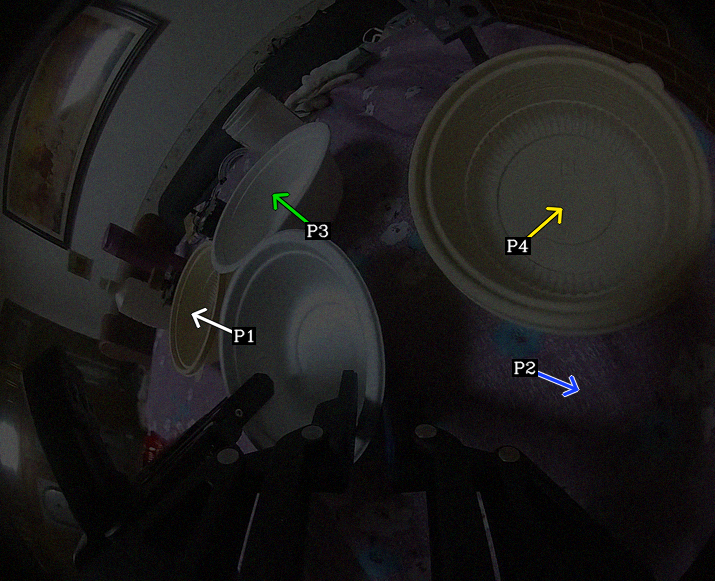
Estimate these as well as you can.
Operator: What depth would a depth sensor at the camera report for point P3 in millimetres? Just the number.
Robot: 244
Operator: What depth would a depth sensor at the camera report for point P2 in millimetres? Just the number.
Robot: 87
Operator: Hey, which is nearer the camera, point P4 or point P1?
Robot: point P4
